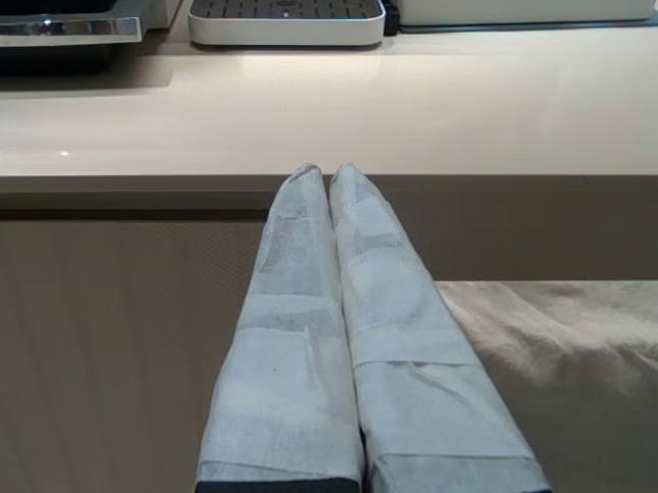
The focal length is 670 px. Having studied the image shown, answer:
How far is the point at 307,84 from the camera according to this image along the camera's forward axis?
1.856 ft

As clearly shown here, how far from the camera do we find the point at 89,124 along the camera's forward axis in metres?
0.492

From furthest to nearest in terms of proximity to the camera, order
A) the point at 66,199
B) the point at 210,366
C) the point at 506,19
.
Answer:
the point at 506,19 > the point at 210,366 > the point at 66,199

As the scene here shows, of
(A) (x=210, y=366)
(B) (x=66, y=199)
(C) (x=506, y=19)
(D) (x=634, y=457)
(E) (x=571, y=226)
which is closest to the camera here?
(B) (x=66, y=199)

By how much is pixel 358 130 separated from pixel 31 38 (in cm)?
27.2

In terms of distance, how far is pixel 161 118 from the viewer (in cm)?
50.3

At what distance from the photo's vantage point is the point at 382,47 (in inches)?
25.17

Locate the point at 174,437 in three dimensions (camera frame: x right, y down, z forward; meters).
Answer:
(-0.144, 0.177, 0.610)

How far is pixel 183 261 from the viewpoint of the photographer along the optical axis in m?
0.477

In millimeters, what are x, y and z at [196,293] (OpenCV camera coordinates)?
(-102, 36, 498)

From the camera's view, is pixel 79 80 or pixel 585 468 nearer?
pixel 79 80

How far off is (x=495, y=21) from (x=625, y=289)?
0.362m

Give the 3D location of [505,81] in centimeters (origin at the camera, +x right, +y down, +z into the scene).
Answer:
(15.0, -14.3, 58.5)

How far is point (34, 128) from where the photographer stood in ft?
1.583

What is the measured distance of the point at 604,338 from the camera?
792 millimetres

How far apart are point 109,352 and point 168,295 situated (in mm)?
84

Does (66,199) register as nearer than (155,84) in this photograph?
Yes

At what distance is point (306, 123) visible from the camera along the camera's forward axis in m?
0.507

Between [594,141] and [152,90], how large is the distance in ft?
1.141

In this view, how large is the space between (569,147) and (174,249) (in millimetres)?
294

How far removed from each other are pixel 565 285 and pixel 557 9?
0.317 meters

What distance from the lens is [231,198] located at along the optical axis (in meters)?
0.454

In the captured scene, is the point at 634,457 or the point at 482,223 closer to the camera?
the point at 482,223
